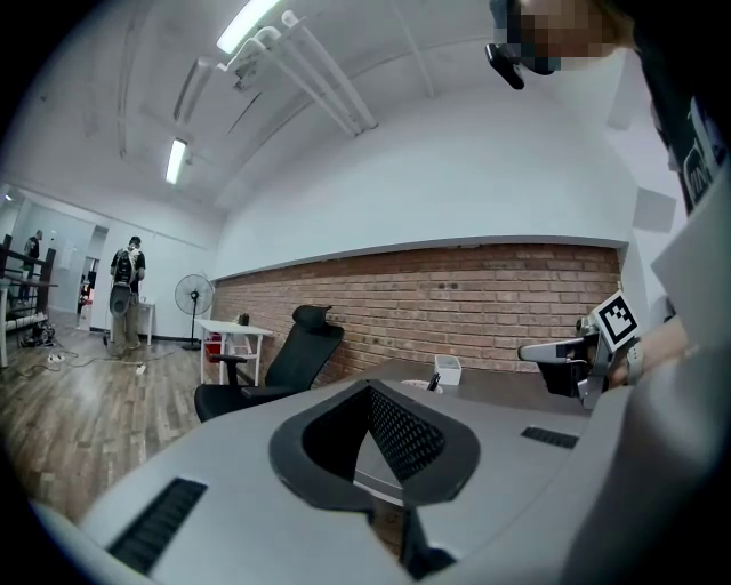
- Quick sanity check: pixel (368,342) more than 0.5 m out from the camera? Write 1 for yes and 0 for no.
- 1
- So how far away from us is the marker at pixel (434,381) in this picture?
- 32.9 cm
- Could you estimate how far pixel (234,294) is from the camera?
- 243.1 cm
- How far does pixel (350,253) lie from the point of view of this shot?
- 122.0 cm
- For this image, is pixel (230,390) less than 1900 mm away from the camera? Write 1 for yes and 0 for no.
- 1
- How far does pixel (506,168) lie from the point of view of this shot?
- 72.4 cm
